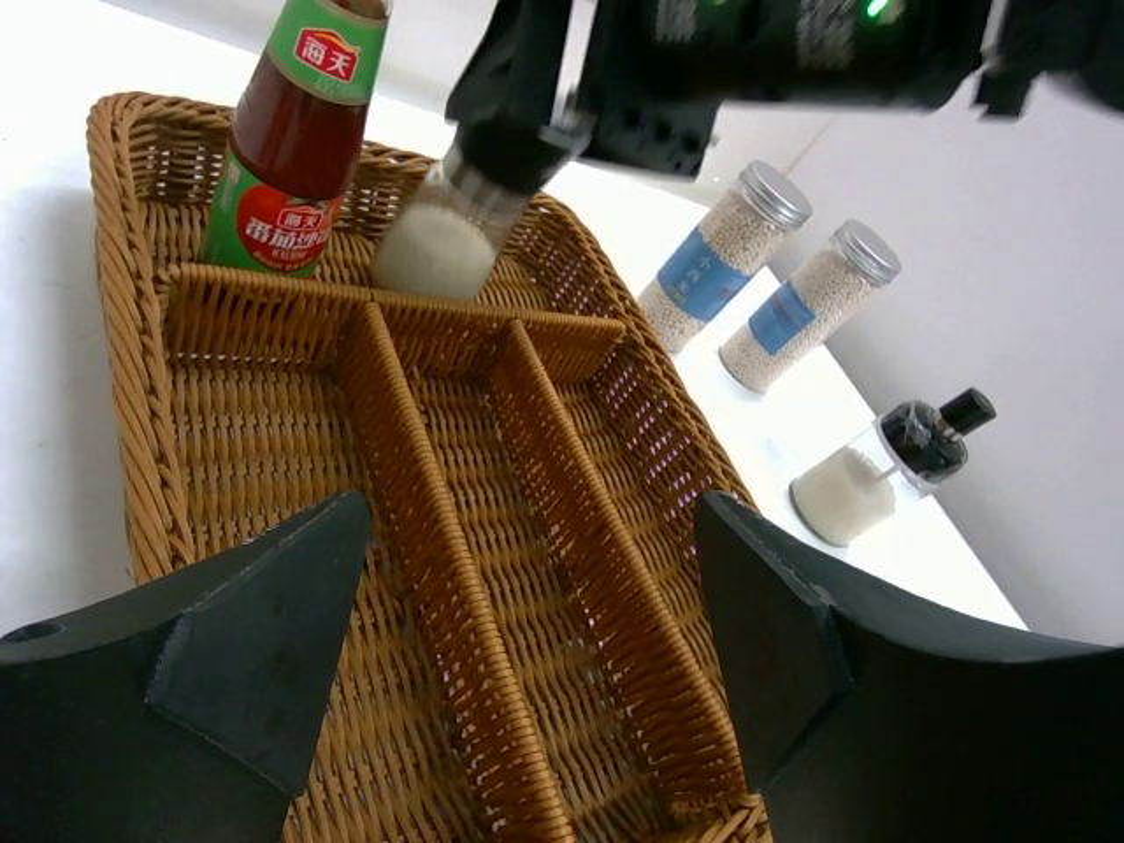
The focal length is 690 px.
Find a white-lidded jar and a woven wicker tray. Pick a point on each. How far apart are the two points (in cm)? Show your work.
White-lidded jar: pixel (763, 209), depth ≈ 47.3 cm
Woven wicker tray: pixel (536, 510), depth ≈ 35.8 cm
Difference in the image plane ≈ 24.9 cm
Depth difference = 47.3 - 35.8 = 11.5 cm
Total distance = sqrt(difference in the image plane^2 + depth difference^2) = sqrt(24.9^2 + 11.5^2) = 27.4 cm
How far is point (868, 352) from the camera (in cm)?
78.5
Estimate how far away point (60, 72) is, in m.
0.39
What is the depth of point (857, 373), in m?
0.79
